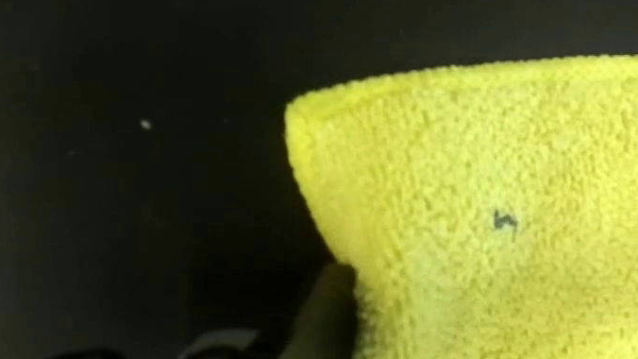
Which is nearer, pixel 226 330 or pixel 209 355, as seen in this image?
pixel 209 355

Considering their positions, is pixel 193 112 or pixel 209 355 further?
pixel 193 112

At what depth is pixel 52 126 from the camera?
14.0 centimetres

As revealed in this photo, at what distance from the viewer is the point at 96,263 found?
0.145 metres

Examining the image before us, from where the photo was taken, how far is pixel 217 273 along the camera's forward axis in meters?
0.149

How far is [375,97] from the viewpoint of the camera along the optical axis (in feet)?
0.480

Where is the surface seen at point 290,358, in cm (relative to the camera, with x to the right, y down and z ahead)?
(-0.5, 3.0, 11.7)

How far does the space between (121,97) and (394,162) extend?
56 mm

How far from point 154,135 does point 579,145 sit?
0.305 feet

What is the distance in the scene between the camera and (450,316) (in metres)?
0.150

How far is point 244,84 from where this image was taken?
5.69 inches

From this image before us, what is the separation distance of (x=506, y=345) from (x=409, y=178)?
0.144 feet

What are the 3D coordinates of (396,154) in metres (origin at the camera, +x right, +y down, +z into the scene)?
(0.017, -0.005, 0.147)

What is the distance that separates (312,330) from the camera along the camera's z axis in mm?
129

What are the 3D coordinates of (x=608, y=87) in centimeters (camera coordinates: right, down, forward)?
(6.7, -2.1, 15.4)

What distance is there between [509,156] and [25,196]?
0.327 ft

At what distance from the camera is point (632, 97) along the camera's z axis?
6.09 inches

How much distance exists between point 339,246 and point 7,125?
2.71 inches

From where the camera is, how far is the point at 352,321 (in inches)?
5.82

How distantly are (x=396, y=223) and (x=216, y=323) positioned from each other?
0.144 ft

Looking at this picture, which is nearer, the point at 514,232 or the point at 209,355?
the point at 209,355
